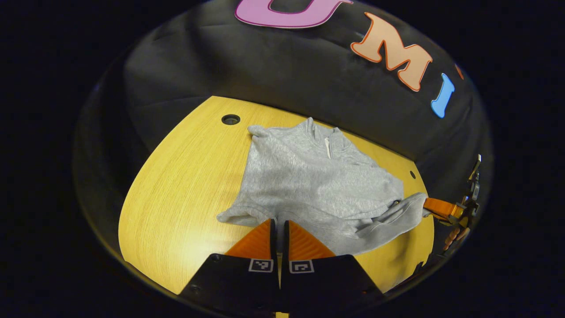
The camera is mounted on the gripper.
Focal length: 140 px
Query: How big is the depth gap between the spot at pixel [393, 141] and the spot at pixel [298, 180]?
A: 8 inches
B: 12 inches
C: 6 inches
Result: A
Query: Of the two, the spot at pixel [290, 248] and the yellow table @ [176, 185], which one is farther back?
A: the yellow table @ [176, 185]
B: the spot at pixel [290, 248]
Result: A
